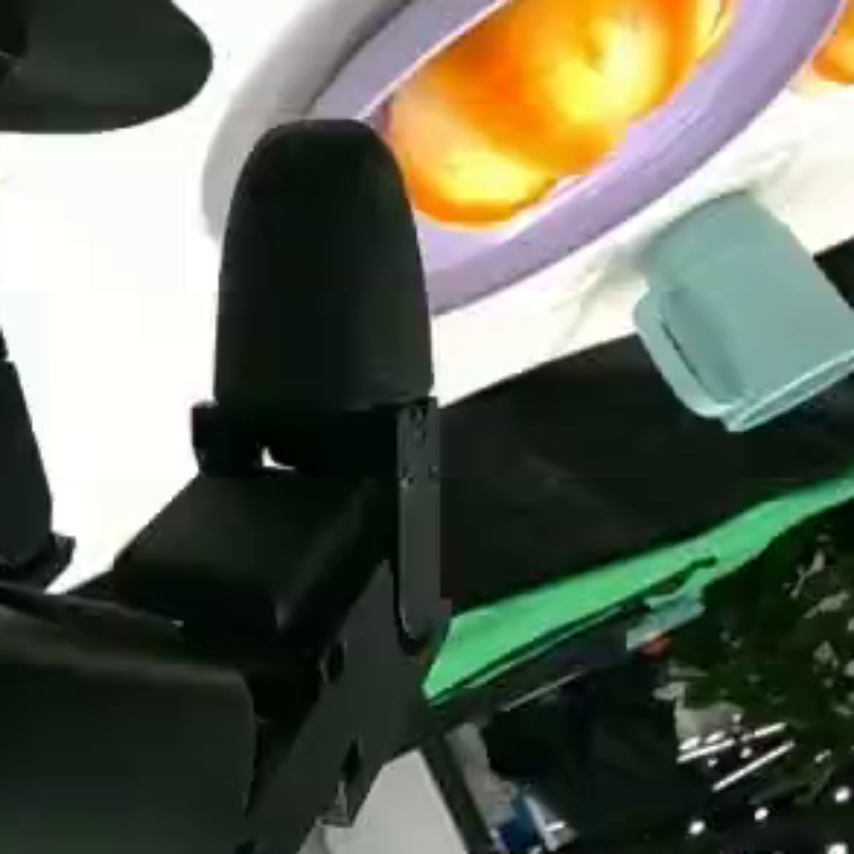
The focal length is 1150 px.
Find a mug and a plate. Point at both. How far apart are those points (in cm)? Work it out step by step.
Mug: pixel (750, 310), depth ≈ 51.6 cm
Plate: pixel (788, 10), depth ≈ 34.4 cm
Offset in the image plane ≈ 9.8 cm
Depth offset = 51.6 − 34.4 = 17.2 cm
Total distance = √(offset in the image plane² + depth offset²) = √(9.8² + 17.2²) = 19.8 cm
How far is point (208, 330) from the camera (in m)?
0.404
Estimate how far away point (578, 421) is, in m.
0.988
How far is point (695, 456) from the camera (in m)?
1.004
